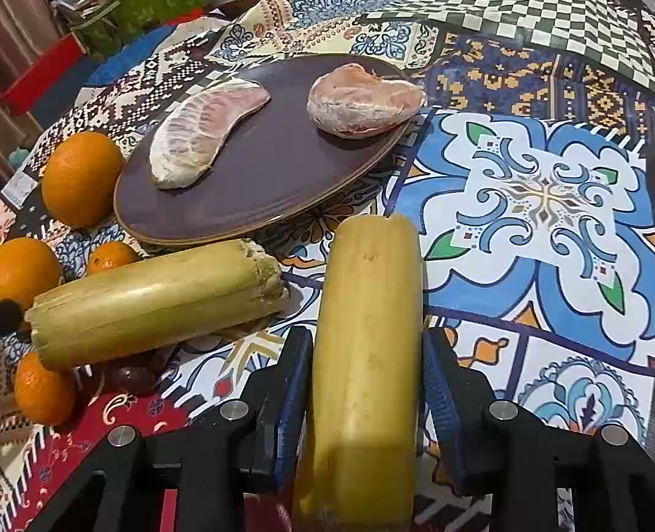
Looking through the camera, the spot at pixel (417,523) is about 9 centimeters away.
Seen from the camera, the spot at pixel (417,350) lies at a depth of 11 centimeters.
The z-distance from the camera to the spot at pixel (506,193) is 15 centimeters.
